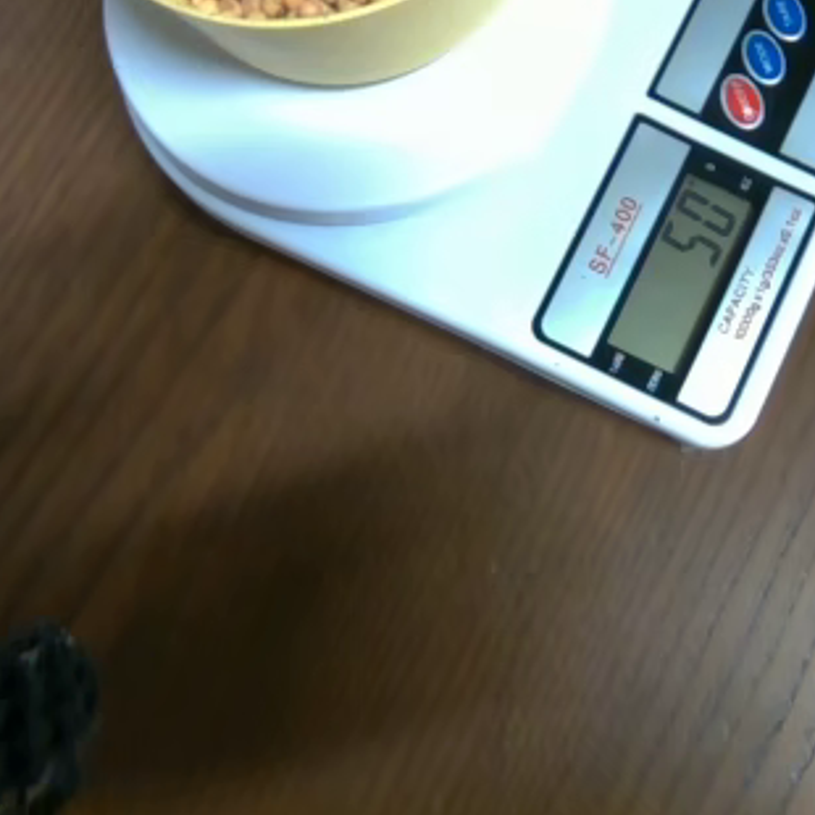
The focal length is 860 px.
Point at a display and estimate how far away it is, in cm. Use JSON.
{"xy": [698, 232], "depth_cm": 22.4}
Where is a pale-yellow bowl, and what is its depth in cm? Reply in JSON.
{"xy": [366, 46], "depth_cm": 19.4}
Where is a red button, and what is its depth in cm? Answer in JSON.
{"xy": [740, 95], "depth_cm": 23.0}
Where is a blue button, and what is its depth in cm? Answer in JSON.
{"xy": [787, 17], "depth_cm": 23.4}
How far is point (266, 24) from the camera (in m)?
0.174
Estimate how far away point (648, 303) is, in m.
0.220
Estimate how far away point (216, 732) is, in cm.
22.4
